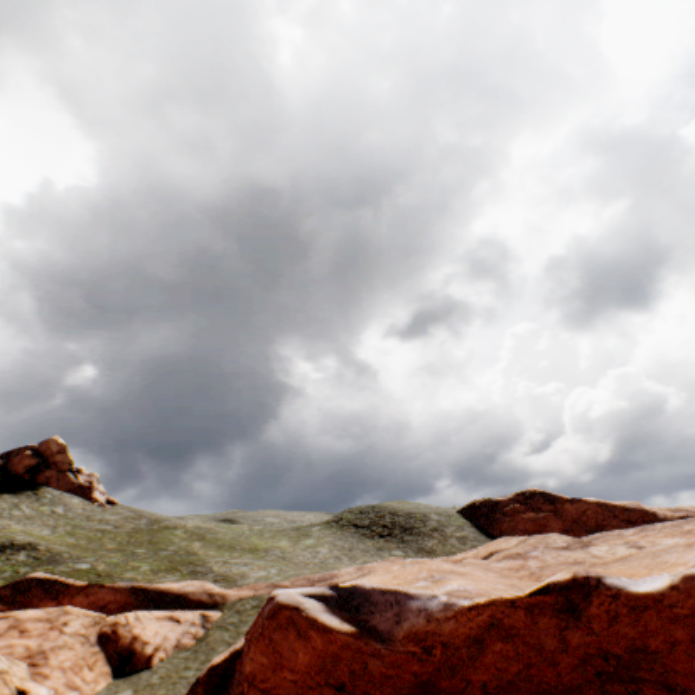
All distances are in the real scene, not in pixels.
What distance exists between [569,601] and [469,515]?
51.4 metres

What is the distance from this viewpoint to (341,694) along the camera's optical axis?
18414mm

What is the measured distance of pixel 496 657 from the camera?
16.5 meters

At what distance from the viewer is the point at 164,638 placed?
2937cm

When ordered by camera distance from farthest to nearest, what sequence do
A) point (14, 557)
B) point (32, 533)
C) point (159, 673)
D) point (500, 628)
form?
point (32, 533)
point (14, 557)
point (159, 673)
point (500, 628)

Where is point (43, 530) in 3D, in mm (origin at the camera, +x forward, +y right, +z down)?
(56526, -29160, 18127)

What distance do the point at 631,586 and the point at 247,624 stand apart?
23.8 meters

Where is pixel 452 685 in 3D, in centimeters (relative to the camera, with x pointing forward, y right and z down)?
(1681, 349, 1103)

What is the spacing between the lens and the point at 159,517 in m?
66.4

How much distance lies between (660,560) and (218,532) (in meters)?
52.2

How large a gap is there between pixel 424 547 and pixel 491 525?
1228 centimetres

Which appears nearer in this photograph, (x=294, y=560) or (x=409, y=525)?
(x=294, y=560)

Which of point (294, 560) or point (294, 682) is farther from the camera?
point (294, 560)

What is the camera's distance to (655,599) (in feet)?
47.3

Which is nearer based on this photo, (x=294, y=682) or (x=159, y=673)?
(x=294, y=682)

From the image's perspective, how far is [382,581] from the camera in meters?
20.2

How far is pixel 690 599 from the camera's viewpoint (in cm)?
1387

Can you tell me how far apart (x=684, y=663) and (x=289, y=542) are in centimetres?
4689

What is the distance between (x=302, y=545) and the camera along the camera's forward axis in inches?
2181

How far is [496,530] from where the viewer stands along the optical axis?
6123cm

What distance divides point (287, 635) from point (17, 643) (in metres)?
15.2

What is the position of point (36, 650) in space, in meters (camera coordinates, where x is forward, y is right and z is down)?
(25.96, -13.79, 13.78)

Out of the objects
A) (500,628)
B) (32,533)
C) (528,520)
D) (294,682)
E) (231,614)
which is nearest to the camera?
(500,628)
